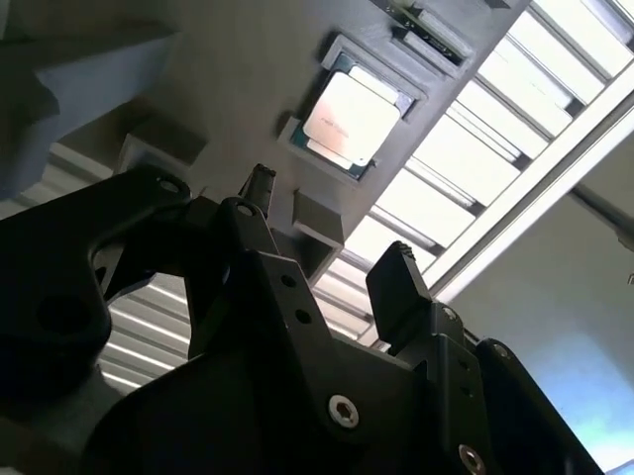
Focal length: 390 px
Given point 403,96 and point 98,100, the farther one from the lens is point 403,96.
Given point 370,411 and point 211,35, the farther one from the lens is point 211,35.
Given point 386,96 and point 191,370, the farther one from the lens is point 386,96.
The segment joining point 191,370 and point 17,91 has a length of 7.5 centimeters.
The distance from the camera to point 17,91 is 8.7 centimeters.
